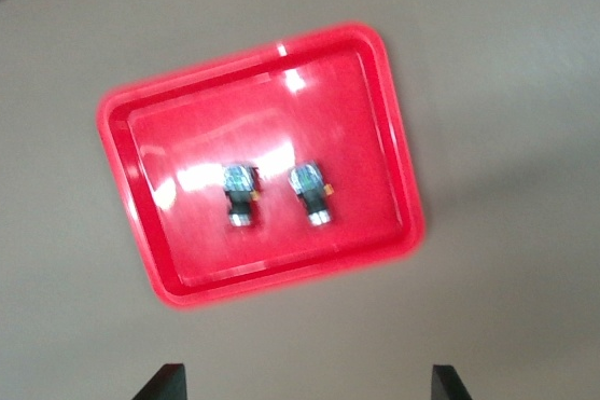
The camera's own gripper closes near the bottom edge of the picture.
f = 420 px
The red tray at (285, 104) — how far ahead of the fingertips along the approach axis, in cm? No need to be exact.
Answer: 34 cm.
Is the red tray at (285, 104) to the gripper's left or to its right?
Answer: Left.
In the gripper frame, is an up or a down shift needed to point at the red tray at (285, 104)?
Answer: Up.
